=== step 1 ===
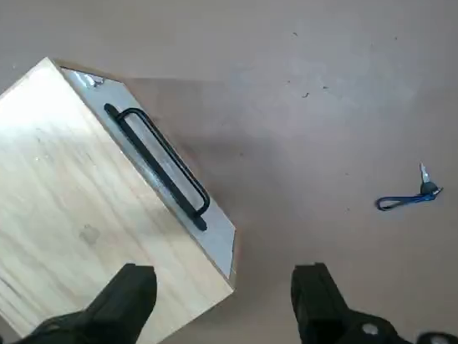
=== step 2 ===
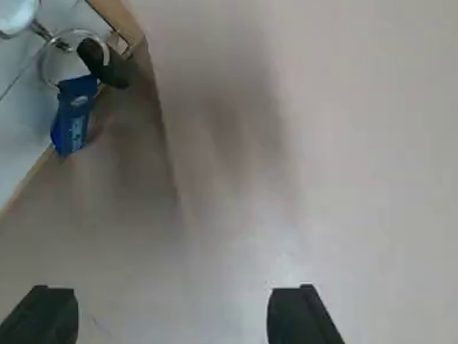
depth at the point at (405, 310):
308 mm
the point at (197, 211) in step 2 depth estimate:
302 mm
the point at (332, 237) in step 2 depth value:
304 mm
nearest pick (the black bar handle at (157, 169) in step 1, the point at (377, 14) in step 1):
the black bar handle at (157, 169) in step 1
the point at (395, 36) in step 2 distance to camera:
294 mm
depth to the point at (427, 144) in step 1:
549 mm
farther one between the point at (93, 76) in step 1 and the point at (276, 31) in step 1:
the point at (276, 31) in step 1
